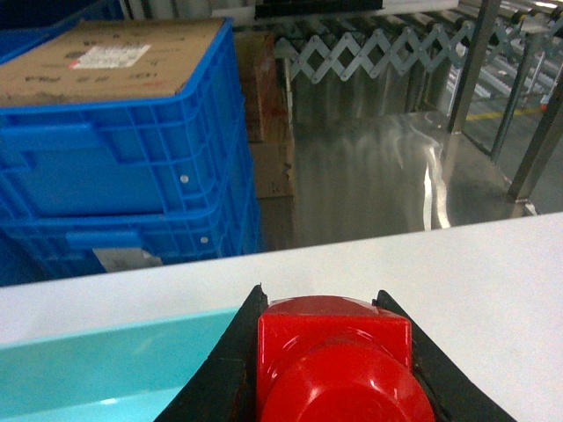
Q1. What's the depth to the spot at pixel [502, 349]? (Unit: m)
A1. 0.368

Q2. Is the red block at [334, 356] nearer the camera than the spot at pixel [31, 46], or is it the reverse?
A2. red block at [334, 356]

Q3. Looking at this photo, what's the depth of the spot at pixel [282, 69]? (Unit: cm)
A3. 120.4

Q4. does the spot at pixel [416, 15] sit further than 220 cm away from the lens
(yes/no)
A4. No

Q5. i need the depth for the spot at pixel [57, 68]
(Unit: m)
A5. 0.512

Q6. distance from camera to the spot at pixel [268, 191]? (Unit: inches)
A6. 39.5

